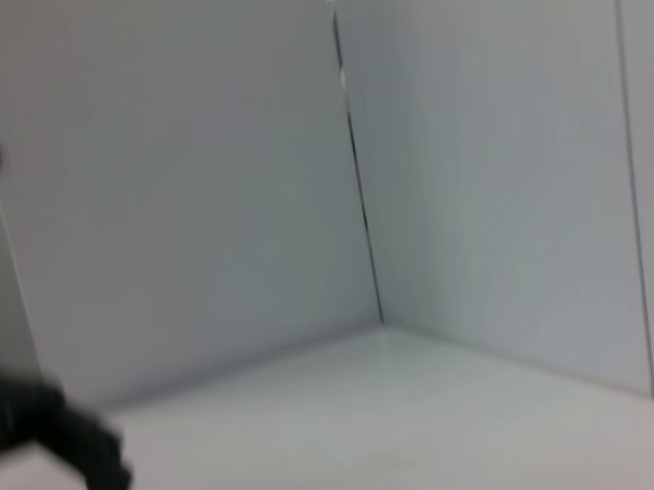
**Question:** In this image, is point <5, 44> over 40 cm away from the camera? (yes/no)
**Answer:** yes

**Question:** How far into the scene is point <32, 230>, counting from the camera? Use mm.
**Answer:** approximately 770 mm

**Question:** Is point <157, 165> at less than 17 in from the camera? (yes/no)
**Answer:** no

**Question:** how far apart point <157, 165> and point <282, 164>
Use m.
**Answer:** approximately 0.156 m

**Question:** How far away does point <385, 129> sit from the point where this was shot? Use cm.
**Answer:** approximately 84.3 cm

